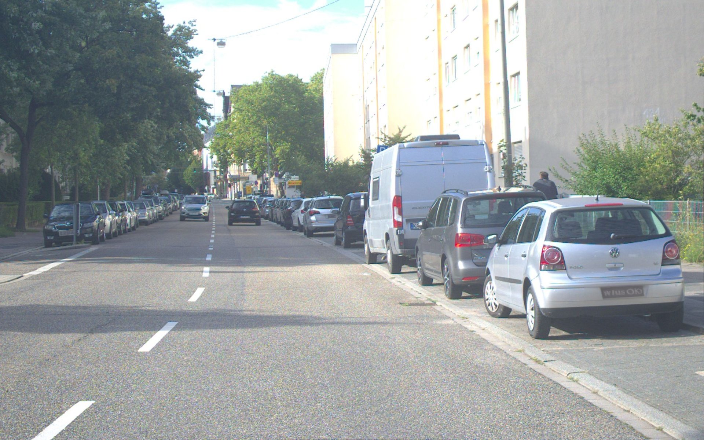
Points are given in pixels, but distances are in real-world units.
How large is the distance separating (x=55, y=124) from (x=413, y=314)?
47950mm

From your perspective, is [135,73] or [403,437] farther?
[135,73]

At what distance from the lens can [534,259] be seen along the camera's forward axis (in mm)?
13351

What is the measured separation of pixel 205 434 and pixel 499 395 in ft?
8.80

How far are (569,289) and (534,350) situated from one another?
77 cm

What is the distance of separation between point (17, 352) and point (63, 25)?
20.0 metres

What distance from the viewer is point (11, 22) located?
3007cm

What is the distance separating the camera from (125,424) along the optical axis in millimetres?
8462

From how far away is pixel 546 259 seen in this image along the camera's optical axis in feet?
42.4

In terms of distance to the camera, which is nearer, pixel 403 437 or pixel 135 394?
pixel 403 437

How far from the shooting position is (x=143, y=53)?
55.9m

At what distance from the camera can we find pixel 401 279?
23.1 meters

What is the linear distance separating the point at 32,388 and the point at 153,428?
2.01 metres

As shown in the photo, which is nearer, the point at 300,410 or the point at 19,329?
the point at 300,410

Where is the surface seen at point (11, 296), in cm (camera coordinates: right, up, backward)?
(-501, -119, -1860)

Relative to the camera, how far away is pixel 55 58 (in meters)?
31.1

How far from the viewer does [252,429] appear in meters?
8.23

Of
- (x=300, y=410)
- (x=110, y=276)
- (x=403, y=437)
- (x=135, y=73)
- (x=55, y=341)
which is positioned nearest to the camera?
(x=403, y=437)

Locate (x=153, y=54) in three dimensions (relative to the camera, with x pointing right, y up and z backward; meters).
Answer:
(-8.76, 7.14, -56.11)

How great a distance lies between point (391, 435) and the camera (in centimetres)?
821

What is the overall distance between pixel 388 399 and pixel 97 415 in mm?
2233

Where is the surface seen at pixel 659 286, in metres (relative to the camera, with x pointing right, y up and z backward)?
(3.16, -0.72, -12.80)

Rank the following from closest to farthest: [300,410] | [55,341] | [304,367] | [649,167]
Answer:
[300,410], [304,367], [55,341], [649,167]
